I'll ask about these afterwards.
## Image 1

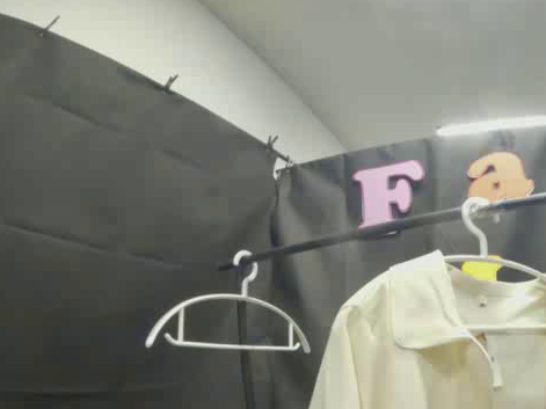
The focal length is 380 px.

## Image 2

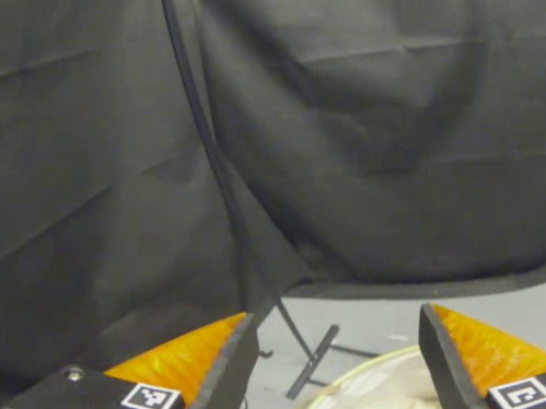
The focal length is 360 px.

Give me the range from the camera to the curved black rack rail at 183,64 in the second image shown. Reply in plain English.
The z-distance from the camera to the curved black rack rail at 183,64 in the second image shown is 0.53 m.
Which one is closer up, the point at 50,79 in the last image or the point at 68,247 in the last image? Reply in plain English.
In the depth comparison of the point at 50,79 in the last image and the point at 68,247 in the last image, the closer one is the point at 50,79 in the last image.
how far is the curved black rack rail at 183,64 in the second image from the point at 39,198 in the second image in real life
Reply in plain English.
Between the point at 39,198 in the second image and the curved black rack rail at 183,64 in the second image, the distance is 0.52 m.
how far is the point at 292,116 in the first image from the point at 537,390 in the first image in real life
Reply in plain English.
The actual distance between the point at 537,390 in the first image and the point at 292,116 in the first image is close to 2.41 m.
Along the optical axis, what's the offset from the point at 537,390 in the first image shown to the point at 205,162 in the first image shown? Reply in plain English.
Relative to the point at 537,390 in the first image shown, the point at 205,162 in the first image shown is further back by 1.09 m.
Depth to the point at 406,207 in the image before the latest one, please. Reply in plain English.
From the lens, the point at 406,207 in the image before the latest one is about 1.33 m away.
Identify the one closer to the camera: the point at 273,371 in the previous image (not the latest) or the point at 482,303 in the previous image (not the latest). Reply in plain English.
Between the point at 273,371 in the previous image (not the latest) and the point at 482,303 in the previous image (not the latest), the one closer to the camera is the point at 482,303 in the previous image (not the latest).
